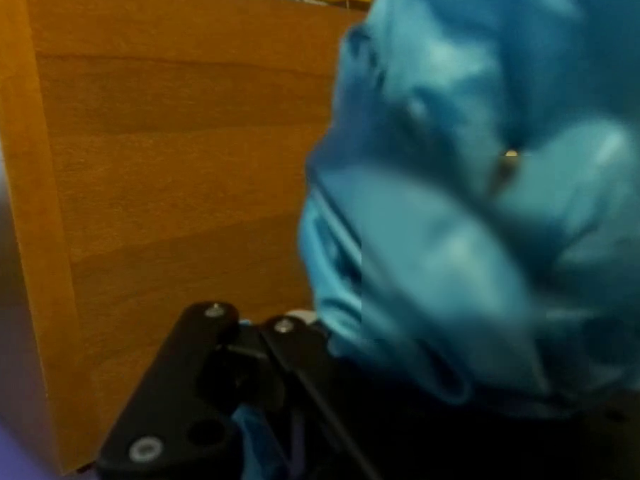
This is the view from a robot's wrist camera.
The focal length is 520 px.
### Find the distance between the spot at pixel (279, 281) and the camera. [centimetres] Roughly is fine. Leave out the unit.
55

### Where along the depth axis is the spot at pixel (244, 191), counting from the camera (centimetres)? Roughly is fine. Leave out the unit.
50

### Next: the spot at pixel (35, 5) or the spot at pixel (122, 340), which is closer to the camera?
spot at pixel (35, 5)

### For this image, determine the depth of the spot at pixel (171, 152). [centimetres] Roughly is fine. Leave out the unit.
44

### What distance separates the spot at pixel (203, 319) from the camera (centimetres)? Roughly is fine. Leave out the unit.
13

### distance camera the spot at pixel (160, 332)
[centimetres] Roughly is fine. Leave out the unit.
45

